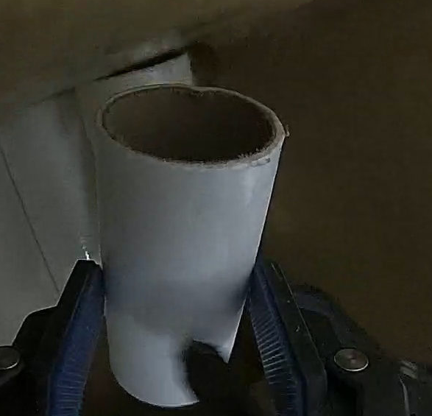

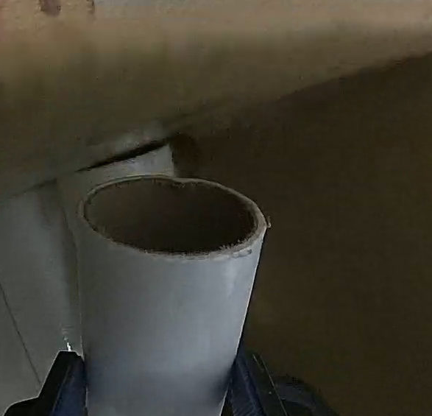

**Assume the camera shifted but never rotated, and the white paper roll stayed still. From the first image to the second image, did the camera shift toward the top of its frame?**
yes

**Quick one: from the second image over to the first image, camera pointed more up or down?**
down

